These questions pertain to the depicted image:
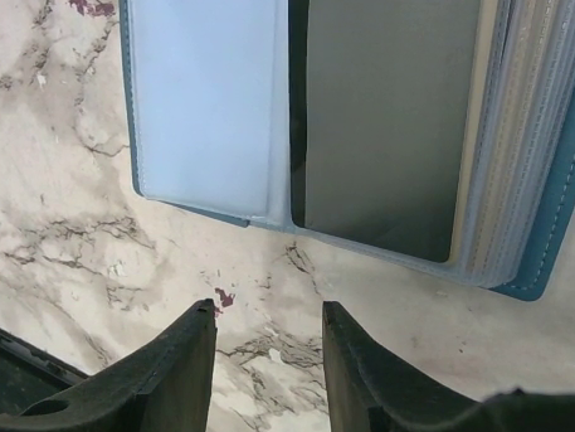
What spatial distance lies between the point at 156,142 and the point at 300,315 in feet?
0.285

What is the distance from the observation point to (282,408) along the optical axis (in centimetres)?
22.1

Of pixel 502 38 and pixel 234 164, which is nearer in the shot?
pixel 502 38

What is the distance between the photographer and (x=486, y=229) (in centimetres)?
12.9

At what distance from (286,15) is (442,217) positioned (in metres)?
0.073

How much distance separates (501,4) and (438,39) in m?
0.015

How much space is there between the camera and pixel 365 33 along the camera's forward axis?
130 mm

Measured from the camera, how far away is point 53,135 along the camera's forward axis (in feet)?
0.786

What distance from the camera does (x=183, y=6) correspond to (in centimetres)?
16.0

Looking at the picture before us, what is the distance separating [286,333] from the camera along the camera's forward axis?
0.205 meters

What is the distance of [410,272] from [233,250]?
7.5cm

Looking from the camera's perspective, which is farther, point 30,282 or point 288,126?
point 30,282

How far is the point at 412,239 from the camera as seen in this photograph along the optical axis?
13.8cm

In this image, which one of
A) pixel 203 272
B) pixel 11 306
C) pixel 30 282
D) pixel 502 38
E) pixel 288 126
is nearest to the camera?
pixel 502 38

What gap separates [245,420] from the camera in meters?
0.237

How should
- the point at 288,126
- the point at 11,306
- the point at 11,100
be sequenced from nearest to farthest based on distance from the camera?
1. the point at 288,126
2. the point at 11,100
3. the point at 11,306

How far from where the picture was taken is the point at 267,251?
196 mm

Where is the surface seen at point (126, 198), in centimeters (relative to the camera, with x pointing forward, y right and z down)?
(22.8, -7.4, -0.8)

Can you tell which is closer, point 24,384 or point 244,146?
point 244,146

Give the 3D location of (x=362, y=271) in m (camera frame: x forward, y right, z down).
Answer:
(0.177, 0.027, 0.020)

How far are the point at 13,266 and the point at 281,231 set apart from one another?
0.212 m

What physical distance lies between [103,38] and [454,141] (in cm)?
15.1

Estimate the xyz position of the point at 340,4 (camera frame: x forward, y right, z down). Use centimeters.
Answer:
(13.2, 1.4, -5.5)
